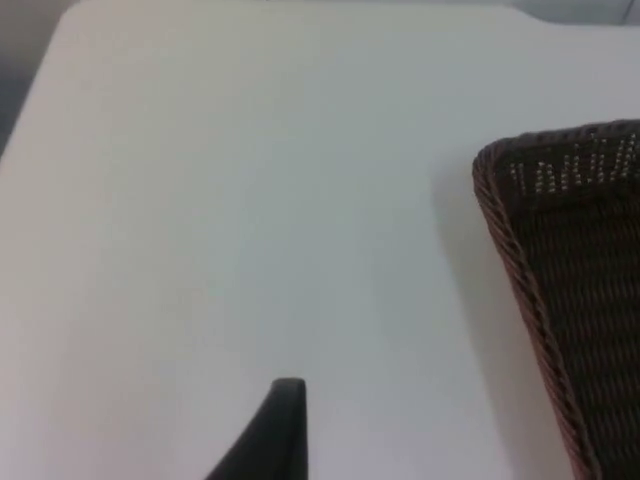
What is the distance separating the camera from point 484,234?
0.511 meters

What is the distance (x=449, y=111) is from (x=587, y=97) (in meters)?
0.134

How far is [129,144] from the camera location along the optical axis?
56.4 cm

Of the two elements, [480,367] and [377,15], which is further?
[377,15]

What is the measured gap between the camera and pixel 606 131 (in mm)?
489

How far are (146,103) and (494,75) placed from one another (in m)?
0.341

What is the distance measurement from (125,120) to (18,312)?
20.6 centimetres

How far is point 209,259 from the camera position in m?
0.498

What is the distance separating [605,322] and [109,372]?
36.8cm

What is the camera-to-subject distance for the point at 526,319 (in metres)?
0.411

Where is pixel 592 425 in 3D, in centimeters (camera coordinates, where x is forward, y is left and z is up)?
(42.6, -18.5, -12.0)

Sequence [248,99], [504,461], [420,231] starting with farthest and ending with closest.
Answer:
[248,99] → [420,231] → [504,461]

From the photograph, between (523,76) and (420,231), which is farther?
(523,76)

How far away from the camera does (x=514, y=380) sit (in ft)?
1.457

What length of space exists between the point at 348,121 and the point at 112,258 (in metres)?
0.246

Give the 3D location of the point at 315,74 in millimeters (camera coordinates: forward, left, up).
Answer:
(613, 9, 176)

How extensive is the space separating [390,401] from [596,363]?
0.153 m

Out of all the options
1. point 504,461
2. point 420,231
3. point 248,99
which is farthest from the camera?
point 248,99

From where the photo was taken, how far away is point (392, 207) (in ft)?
1.725

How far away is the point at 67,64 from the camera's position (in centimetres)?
62.1

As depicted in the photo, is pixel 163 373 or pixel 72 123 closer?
pixel 163 373

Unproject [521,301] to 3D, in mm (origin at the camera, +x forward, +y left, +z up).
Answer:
(416, -133, -34)

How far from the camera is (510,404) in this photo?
1.426 ft
